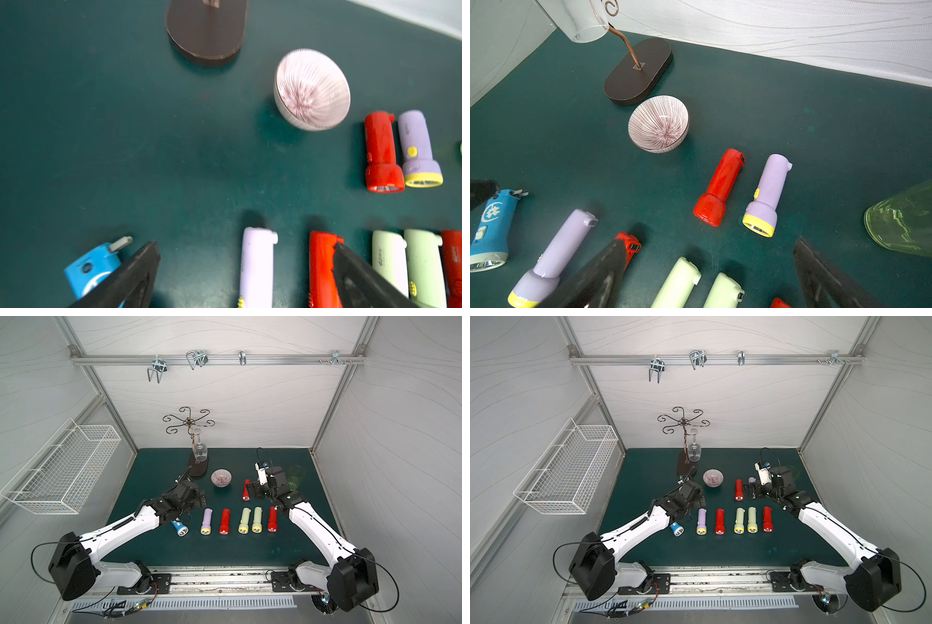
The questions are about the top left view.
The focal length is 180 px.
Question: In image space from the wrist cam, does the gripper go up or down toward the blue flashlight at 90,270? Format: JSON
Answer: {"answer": "down"}

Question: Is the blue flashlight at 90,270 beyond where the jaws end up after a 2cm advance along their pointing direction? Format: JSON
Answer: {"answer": true}

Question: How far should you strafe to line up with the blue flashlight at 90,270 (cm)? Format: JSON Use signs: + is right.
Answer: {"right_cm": -14.2}

